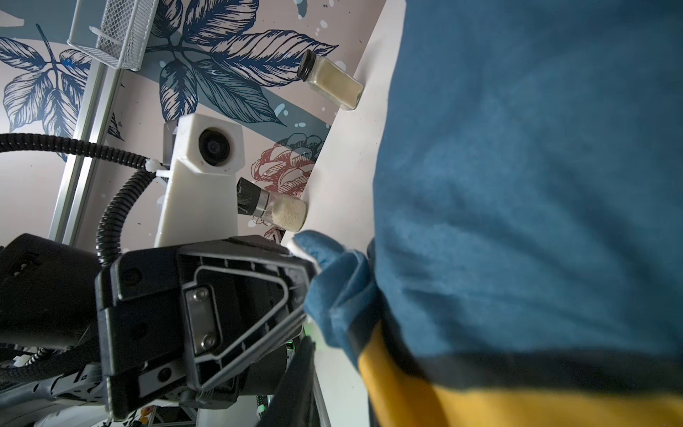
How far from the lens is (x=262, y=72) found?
18.80 inches

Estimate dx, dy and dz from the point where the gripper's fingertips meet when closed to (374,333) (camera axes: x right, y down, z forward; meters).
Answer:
(0.009, -0.020, -0.030)

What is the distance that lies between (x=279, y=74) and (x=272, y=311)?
500mm

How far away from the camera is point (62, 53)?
0.385 meters

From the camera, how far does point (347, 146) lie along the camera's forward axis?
400 mm

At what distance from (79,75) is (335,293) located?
58.7cm

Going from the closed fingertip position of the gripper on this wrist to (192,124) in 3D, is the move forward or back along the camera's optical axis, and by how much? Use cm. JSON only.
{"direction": "forward", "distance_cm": 3.4}

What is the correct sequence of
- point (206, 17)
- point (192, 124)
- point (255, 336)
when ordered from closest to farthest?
point (255, 336)
point (192, 124)
point (206, 17)

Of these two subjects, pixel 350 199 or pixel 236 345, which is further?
pixel 350 199

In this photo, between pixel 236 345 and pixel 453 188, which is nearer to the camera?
pixel 453 188

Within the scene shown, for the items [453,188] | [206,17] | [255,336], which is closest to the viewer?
[453,188]

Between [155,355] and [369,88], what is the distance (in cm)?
40.1

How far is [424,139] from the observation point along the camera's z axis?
0.058 meters

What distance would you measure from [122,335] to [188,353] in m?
0.027

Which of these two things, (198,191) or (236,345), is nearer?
(236,345)

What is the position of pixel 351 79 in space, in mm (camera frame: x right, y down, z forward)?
(21, -199, 385)

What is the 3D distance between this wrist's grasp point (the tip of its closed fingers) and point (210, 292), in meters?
0.069

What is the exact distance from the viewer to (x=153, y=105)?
44.2 centimetres

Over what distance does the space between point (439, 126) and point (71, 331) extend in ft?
0.699

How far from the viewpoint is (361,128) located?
0.375 m

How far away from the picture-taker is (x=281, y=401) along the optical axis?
0.063 metres

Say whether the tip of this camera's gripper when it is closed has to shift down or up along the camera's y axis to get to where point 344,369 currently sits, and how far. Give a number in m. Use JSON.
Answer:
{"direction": "down", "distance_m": 0.101}

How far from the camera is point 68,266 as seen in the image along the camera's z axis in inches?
5.89

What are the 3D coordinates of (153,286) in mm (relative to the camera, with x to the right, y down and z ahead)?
(-85, 32, 110)

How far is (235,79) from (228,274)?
1.516ft

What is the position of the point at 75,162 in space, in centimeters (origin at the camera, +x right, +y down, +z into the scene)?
(-45.1, -7.9, 40.8)

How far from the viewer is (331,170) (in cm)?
42.7
